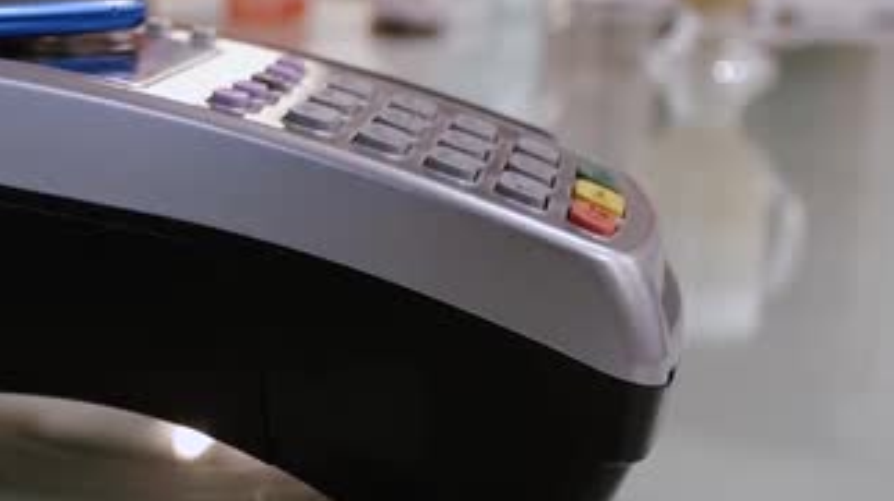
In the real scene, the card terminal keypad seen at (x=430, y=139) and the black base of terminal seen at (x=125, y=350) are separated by seven centimetres, point to point.
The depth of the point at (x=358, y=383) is forty-six centimetres.
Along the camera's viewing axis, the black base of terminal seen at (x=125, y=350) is forty-seven centimetres out.
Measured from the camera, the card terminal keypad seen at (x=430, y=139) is forty-eight centimetres away.
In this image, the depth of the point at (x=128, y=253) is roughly forty-seven centimetres.
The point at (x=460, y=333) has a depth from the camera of forty-five centimetres.
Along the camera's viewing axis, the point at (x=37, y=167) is forty-seven centimetres out.
